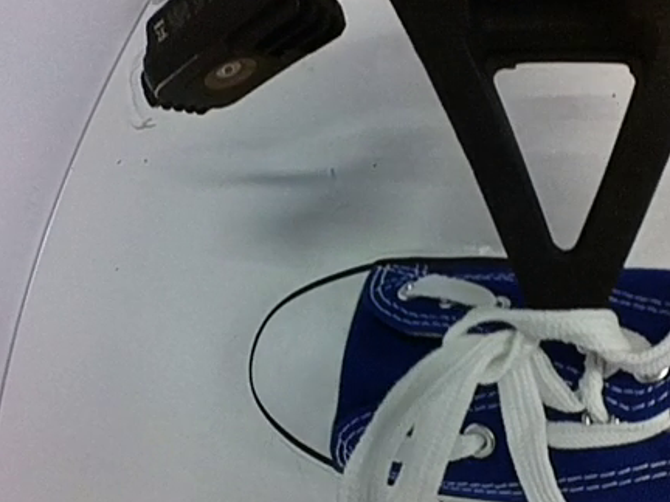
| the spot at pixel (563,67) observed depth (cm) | 21.0 |
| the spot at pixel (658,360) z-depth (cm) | 10.1 |
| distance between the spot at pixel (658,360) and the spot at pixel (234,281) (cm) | 21.8 |
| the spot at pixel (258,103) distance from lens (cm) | 32.3 |
